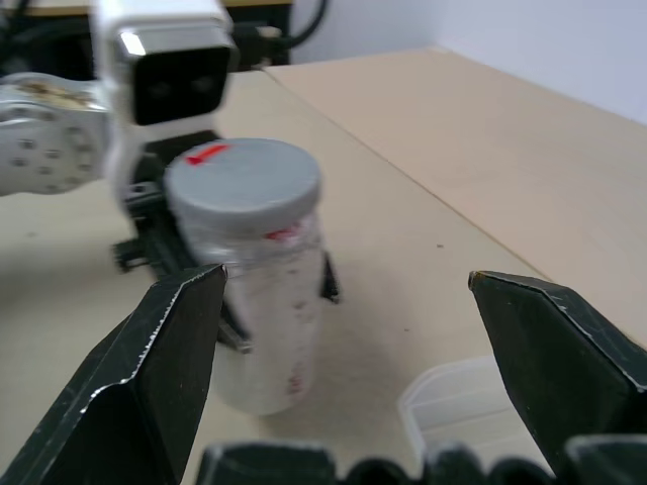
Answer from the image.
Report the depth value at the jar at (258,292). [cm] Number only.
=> 14
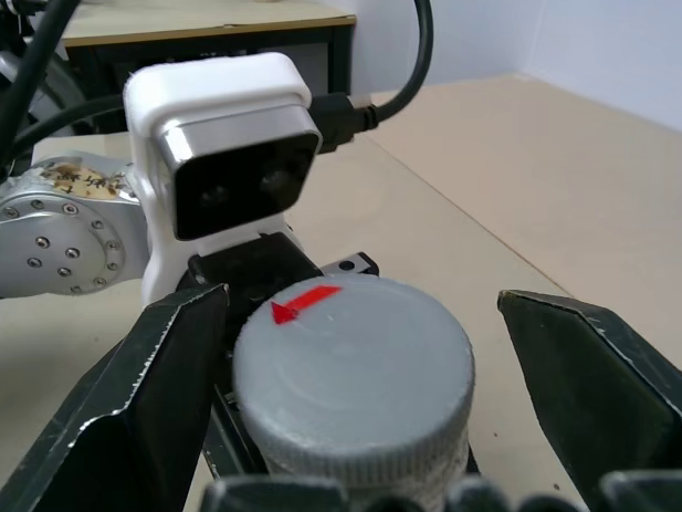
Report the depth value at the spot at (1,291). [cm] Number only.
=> 18
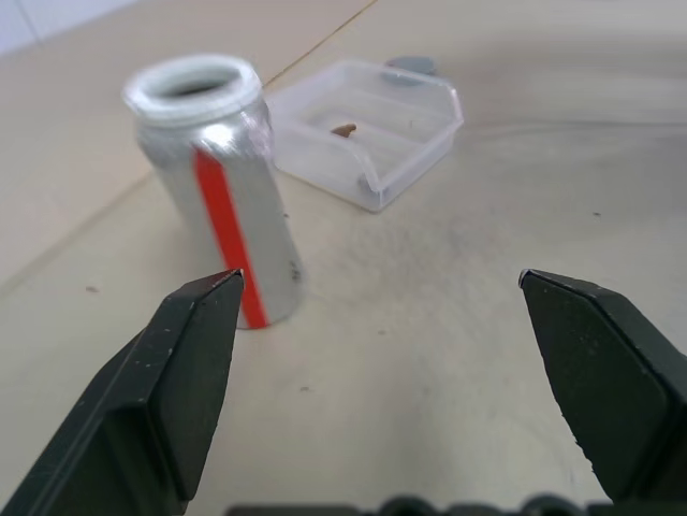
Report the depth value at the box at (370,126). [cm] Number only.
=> 29
